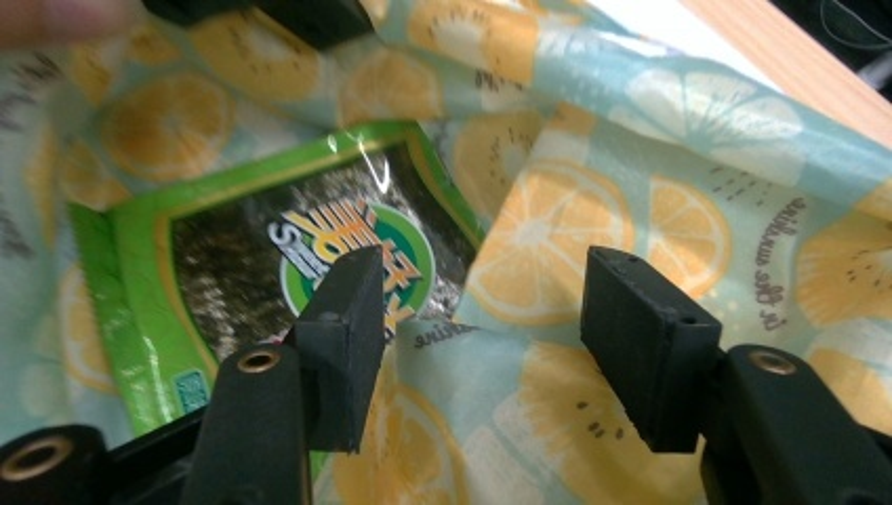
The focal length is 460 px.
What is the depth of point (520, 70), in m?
0.13
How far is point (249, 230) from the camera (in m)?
0.15
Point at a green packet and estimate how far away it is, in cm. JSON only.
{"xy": [209, 257], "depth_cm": 14.6}
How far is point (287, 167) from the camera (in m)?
0.16
